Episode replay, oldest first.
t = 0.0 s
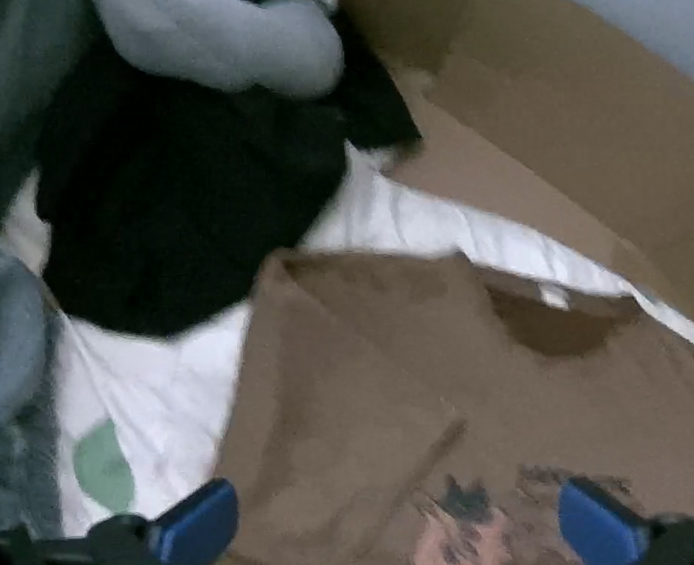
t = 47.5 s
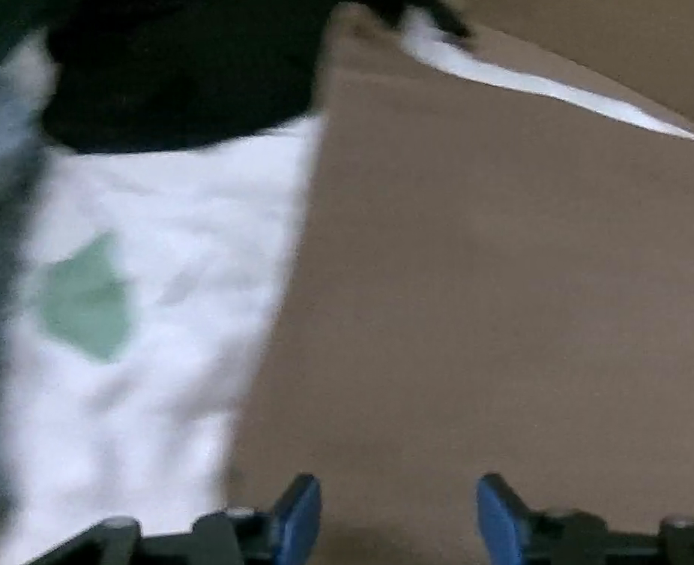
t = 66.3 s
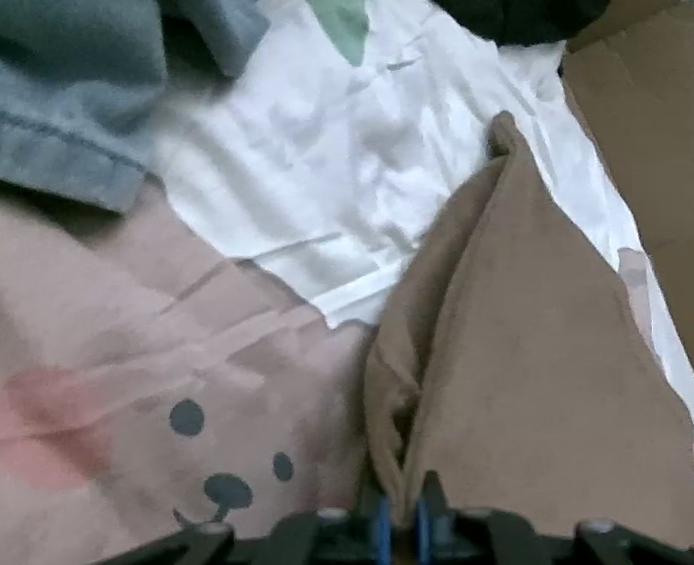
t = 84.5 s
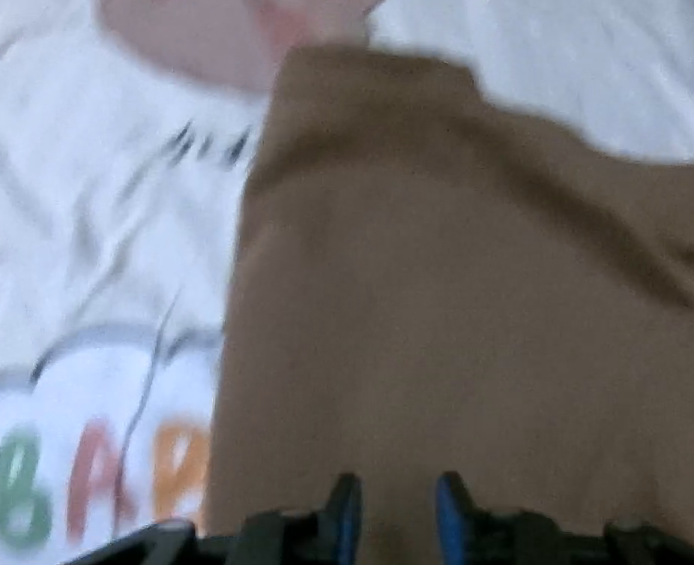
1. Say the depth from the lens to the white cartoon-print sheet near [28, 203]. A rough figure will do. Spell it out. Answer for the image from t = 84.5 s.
twenty-four centimetres
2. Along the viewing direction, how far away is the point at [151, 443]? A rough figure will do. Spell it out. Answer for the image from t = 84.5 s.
twenty centimetres
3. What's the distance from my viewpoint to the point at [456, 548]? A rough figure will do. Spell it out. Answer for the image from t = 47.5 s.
seventeen centimetres
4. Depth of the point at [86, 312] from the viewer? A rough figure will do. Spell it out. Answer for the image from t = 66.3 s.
fourteen centimetres
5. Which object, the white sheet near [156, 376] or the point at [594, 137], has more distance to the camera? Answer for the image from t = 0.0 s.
the point at [594, 137]
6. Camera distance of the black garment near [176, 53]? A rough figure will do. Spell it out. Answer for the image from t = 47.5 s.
thirty-one centimetres
